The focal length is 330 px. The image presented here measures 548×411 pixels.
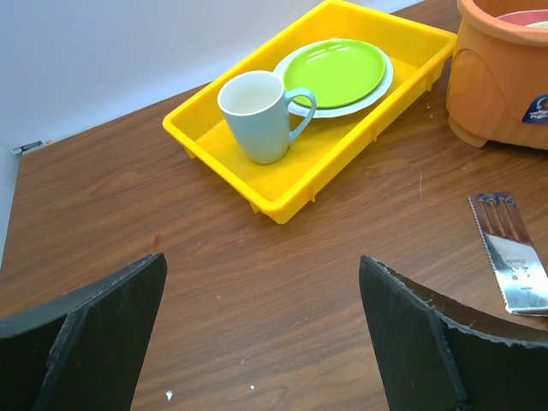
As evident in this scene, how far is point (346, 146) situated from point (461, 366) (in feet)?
1.119

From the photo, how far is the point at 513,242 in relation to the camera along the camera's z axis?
35.2 cm

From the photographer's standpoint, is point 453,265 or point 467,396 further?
point 453,265

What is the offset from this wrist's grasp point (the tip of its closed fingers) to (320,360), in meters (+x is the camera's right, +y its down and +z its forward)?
(0.049, 0.125, 0.180)

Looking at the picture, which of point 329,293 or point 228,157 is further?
point 228,157

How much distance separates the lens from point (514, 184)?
38.7cm

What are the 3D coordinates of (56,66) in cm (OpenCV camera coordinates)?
(-36.7, -23.4, 54.4)

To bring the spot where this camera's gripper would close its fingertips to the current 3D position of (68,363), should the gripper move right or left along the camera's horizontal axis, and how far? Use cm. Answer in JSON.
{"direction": "left", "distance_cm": 4.3}

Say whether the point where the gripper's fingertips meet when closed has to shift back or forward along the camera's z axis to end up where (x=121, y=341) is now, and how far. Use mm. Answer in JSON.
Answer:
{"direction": "back", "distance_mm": 42}

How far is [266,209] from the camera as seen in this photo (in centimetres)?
36.3

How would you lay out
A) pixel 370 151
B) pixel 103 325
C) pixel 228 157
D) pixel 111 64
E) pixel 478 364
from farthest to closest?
pixel 111 64, pixel 228 157, pixel 370 151, pixel 103 325, pixel 478 364

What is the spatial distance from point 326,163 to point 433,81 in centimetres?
24.5

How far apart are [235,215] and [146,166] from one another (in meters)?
0.186

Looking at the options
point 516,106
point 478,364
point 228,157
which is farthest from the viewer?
point 228,157

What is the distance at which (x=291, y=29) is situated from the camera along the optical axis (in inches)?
21.30

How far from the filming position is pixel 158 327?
14.87 inches

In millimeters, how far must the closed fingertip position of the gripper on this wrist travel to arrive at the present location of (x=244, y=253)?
263

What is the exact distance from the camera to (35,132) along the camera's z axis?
0.618 m

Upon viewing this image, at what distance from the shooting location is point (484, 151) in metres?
0.420

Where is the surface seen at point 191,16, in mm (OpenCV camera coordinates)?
(-147, -319, 551)

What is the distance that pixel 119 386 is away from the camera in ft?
0.345

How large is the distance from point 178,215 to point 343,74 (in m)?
0.314

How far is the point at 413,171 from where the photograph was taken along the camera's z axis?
16.68 inches

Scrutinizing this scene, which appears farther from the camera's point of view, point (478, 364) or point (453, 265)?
point (453, 265)

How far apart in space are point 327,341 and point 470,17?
340 mm

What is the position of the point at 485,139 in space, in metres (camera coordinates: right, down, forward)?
(0.254, -0.084, 0.406)

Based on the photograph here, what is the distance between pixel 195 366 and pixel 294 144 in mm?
312
